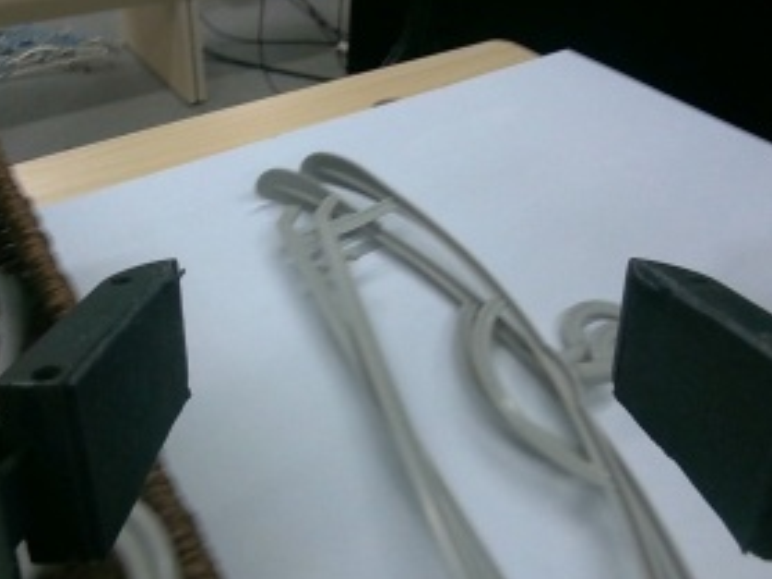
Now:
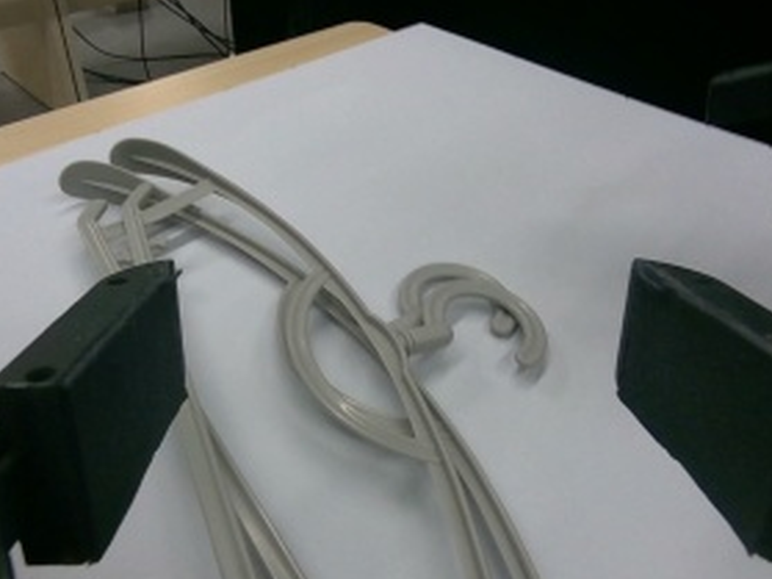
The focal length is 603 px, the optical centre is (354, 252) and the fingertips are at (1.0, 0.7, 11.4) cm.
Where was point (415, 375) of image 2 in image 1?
[586, 406]
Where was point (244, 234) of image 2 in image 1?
[420, 251]
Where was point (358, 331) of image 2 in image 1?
[532, 359]
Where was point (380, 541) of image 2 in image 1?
[559, 550]
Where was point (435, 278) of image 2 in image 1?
[596, 315]
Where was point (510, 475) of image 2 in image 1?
[674, 509]
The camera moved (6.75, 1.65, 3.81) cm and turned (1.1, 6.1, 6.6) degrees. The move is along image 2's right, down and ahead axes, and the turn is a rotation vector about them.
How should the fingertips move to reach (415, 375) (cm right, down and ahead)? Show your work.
In image 1: (586, 406)
Lens distortion: small
With the camera's turn undone = (586, 406) rotated by (-1.1, -6.1, -6.6) degrees = (532, 389)
Shift in x = 532 − 415 = 117 px
Pixels from centre = 532 − 354 = 178 px
Depth = (focal length × move right − pixels from centre × move ahead) ÷ shift = (603 × 6.75 − 178 × 3.81) ÷ 117 = (4070.25 − 678.18) ÷ 117 = 3392.07 ÷ 117 = 29.0 cm
Right of the camera = (x − centre x) × depth ÷ focal length = (415 − 354) × 29.0 ÷ 603 = 2.9 cm
Down from the camera = (y − centre y) × depth ÷ focal length = (375 − 252) × 29.0 ÷ 603 = 5.9 cm
From the fingertips = (right, down, depth) − fingertips = (2.9, 5.9, 29.0) − (1.0, 0.7, 11.4) = (1.9, 5.2, 17.6) cm
Is that point where the fingertips would close? no
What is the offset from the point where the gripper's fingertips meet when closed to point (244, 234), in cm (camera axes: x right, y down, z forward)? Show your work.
In image 1: (420, 251)
Lens distortion: small
With the camera's turn undone = (420, 251) rotated by (-1.1, -6.1, -6.6) degrees = (356, 259)
Shift in x = 356 − 244 = 112 px
Pixels from centre = 356 − 354 = 2 px
Depth = (focal length × move right − pixels from centre × move ahead) ÷ shift = (603 × 6.75 − 2 × 3.81) ÷ 112 = (4070.25 − 7.62) ÷ 112 = 4062.63 ÷ 112 = 36.3 cm
Right of the camera = (x − centre x) × depth ÷ focal length = (244 − 354) × 36.3 ÷ 603 = -6.6 cm
Down from the camera = (y − centre y) × depth ÷ focal length = (234 − 252) × 36.3 ÷ 603 = -1.1 cm
From the fingertips = (right, down, depth) − fingertips = (-6.6, -1.1, 36.3) − (1.0, 0.7, 11.4) = (-7.6, -1.8, 24.9) cm
Is that point where the fingertips would close? no
